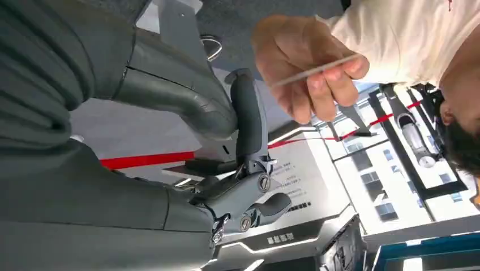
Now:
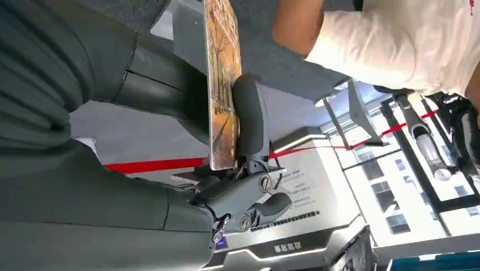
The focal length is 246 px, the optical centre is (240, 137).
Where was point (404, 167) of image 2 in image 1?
[391, 157]
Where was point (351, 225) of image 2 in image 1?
[342, 215]
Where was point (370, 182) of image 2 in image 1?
[359, 173]
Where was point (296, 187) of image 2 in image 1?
[288, 179]
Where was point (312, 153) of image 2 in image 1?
[303, 145]
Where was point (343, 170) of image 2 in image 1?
[333, 161]
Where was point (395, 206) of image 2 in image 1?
[383, 195]
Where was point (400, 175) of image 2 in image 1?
[388, 165]
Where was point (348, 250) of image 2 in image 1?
[338, 239]
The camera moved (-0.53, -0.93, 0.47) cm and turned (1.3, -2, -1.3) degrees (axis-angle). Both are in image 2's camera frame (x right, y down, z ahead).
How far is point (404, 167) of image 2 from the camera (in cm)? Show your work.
Same point in image 1: (391, 157)
Lens distortion: small
Without the rotation = (391, 157) rotated by (-1.3, 2, 1.3) degrees = (403, 167)
Parallax in x = 403 - 404 = -1 px, too small to triangulate
Estimated depth ≈ 431.8 cm
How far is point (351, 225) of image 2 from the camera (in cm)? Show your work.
Same point in image 1: (342, 215)
Lens distortion: small
Without the rotation = (342, 215) rotated by (-1.3, 2, 1.3) degrees = (351, 225)
Parallax in x = 351 - 351 = 0 px, too small to triangulate
Estimated depth ≈ 426.0 cm
